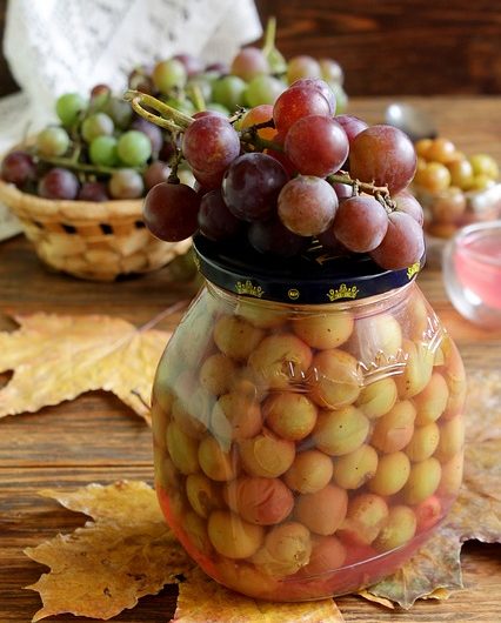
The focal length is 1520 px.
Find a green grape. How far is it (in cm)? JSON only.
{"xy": [229, 92], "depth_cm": 89.9}
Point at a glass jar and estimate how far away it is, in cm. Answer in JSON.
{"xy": [305, 423], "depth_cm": 53.9}
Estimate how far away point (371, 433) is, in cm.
55.0
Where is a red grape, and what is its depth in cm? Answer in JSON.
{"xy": [383, 158], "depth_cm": 52.2}
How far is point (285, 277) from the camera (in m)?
0.53
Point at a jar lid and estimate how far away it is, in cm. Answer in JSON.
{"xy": [296, 273], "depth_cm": 52.9}
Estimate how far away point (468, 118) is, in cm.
117.3
